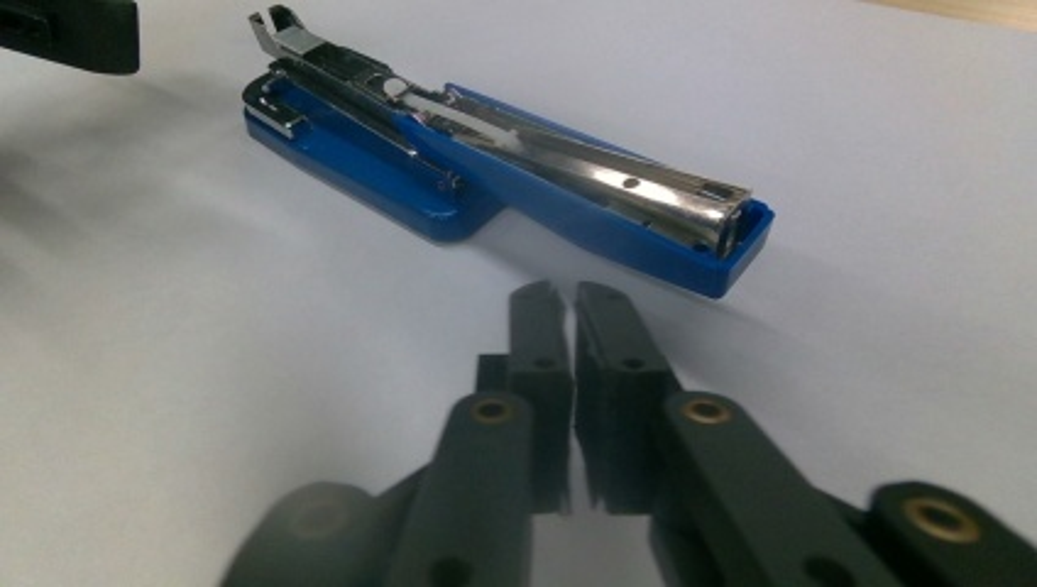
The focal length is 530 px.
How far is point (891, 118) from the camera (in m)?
0.192
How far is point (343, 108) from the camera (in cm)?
19.2
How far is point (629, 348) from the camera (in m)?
0.077
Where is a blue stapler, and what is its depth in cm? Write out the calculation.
Pixel: (441, 155)
Edges: (463, 239), (516, 107)
Apparent span = sqrt((516 - 463)^2 + (239 - 107)^2) = 142 px
Actual span ≈ 4.4 cm
Depth = focal length * actual span / apparent span = 530 * 4.4 / 142 = 16.4 cm
